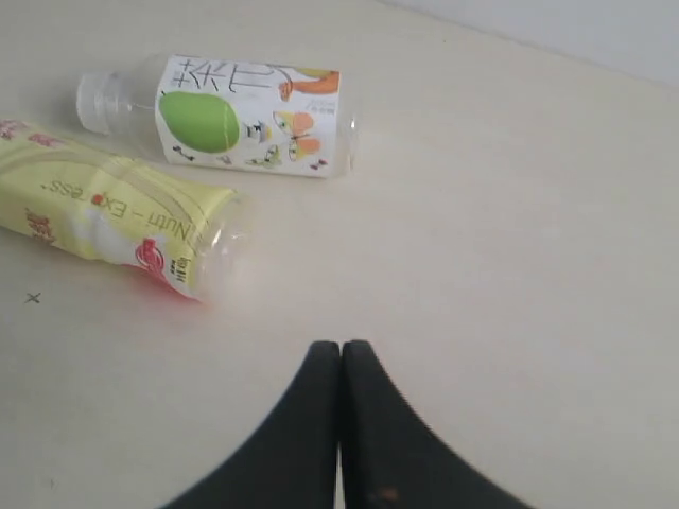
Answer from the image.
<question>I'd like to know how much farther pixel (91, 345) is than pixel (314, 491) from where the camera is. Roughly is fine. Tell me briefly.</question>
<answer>Pixel (91, 345) sits deeper in the scene than pixel (314, 491), by 23 cm.</answer>
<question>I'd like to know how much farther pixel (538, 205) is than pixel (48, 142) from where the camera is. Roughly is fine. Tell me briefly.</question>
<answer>Pixel (538, 205) sits deeper in the scene than pixel (48, 142), by 8 cm.</answer>
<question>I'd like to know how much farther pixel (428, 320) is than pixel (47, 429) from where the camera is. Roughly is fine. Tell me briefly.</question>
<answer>Pixel (428, 320) sits deeper in the scene than pixel (47, 429), by 5 cm.</answer>
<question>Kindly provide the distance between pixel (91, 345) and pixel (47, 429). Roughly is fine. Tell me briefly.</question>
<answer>distance from pixel (91, 345) to pixel (47, 429) is roughly 5 cm</answer>
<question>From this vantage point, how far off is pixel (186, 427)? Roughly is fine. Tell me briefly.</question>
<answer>The camera sees pixel (186, 427) at a depth of 27 cm.</answer>
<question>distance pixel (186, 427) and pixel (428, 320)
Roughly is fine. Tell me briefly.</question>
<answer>Measured point to point, pixel (186, 427) and pixel (428, 320) are 15 cm apart.</answer>
